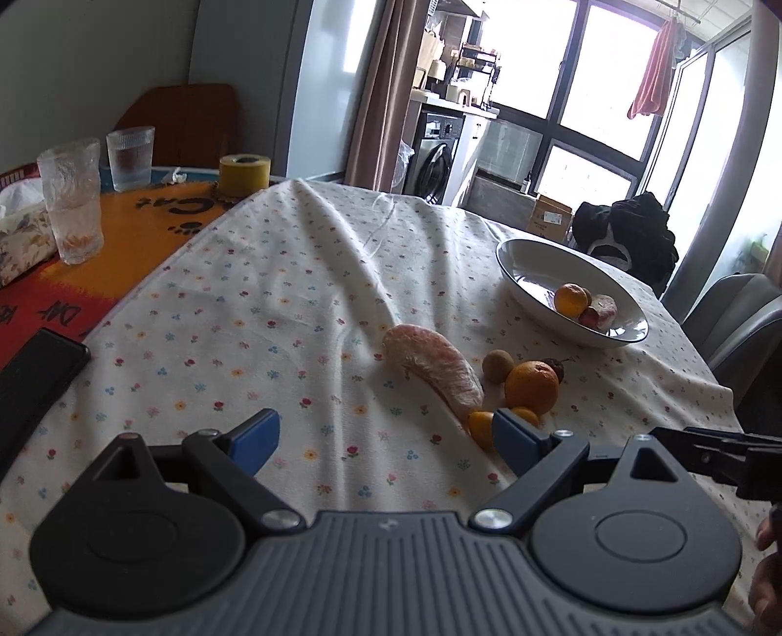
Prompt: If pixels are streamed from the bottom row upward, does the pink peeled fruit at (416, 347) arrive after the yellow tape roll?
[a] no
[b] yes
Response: a

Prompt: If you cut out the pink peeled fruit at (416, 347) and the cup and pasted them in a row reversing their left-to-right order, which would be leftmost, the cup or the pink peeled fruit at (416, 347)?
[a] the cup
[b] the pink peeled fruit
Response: b

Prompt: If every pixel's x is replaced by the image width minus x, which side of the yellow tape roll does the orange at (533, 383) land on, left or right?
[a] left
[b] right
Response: a

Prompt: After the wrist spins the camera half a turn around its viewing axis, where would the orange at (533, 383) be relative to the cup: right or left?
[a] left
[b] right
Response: a

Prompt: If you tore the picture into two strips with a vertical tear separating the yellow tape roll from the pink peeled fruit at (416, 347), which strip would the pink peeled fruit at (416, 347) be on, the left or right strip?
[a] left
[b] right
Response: b

